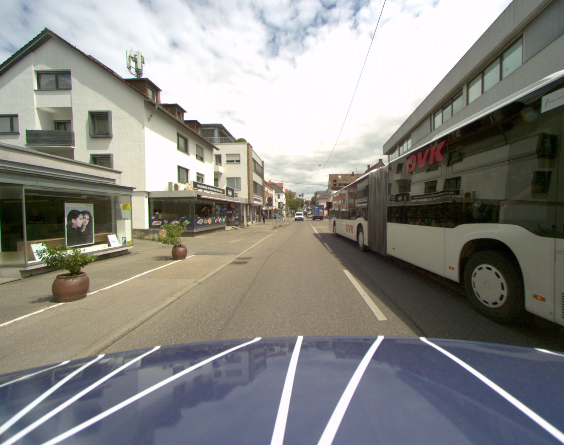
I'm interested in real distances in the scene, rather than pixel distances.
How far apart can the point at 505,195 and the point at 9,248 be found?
11.8 m

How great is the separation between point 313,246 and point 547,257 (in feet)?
31.5

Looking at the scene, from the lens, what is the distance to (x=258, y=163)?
129 ft

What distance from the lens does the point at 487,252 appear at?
2964 millimetres

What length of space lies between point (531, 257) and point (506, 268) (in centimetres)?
34

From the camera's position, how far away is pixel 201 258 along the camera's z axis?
934cm

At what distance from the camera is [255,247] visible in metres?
11.9

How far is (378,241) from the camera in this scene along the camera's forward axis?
698 cm

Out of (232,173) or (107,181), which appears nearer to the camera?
(107,181)

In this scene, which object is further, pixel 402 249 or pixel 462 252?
pixel 402 249

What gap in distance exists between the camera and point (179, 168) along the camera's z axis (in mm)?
20358

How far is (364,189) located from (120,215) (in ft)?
29.7

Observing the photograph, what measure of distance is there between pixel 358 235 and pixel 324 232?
983 centimetres

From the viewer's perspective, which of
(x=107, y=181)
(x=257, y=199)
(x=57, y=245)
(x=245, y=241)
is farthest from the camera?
(x=257, y=199)

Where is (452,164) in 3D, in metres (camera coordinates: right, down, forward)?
(2.88, -0.97, 3.76)

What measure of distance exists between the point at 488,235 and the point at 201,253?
31.8 ft

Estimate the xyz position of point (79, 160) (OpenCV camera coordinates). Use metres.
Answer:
(-12.62, -3.95, 16.07)

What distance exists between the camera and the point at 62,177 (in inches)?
300

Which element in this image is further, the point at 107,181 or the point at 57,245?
the point at 107,181

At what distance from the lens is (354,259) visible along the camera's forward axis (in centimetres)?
811

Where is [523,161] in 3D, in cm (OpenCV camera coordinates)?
(470, -119, 422)

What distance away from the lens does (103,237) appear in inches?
353

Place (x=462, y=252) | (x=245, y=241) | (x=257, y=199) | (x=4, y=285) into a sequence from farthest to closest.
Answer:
(x=257, y=199), (x=245, y=241), (x=4, y=285), (x=462, y=252)
